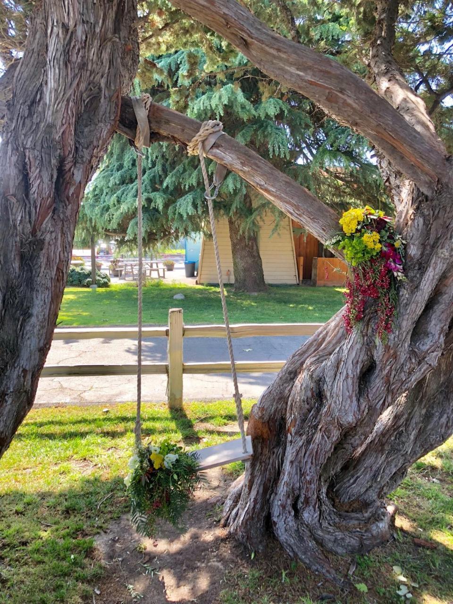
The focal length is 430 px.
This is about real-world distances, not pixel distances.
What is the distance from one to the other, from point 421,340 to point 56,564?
2585mm

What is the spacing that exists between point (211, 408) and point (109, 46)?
12.9ft

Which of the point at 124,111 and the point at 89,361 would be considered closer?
the point at 124,111

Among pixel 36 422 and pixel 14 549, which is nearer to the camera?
pixel 14 549

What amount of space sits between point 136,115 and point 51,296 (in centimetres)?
109

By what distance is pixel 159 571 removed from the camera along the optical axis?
2.67 m

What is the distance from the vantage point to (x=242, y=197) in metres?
11.2

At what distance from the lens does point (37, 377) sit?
212 centimetres

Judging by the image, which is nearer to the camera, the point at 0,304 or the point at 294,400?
the point at 0,304

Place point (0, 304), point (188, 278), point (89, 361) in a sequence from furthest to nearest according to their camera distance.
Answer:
point (188, 278) > point (89, 361) > point (0, 304)

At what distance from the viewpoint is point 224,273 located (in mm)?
16922

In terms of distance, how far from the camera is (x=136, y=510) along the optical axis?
240cm

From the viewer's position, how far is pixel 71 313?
11.0 m

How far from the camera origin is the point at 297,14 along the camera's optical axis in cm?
503

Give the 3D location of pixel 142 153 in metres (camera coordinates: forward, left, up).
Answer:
(2.48, 0.49, 0.86)

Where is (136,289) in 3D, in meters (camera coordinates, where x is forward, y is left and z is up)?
(15.86, 3.33, 0.45)

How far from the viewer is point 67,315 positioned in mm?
10641

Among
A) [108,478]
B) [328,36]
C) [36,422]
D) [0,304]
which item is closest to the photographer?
[0,304]

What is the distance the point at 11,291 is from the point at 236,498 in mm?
2105

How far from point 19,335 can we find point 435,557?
292cm

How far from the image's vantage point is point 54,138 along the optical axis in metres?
2.09

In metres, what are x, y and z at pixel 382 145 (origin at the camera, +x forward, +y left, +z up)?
(2.35, -0.86, 0.86)

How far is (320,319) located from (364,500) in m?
7.49
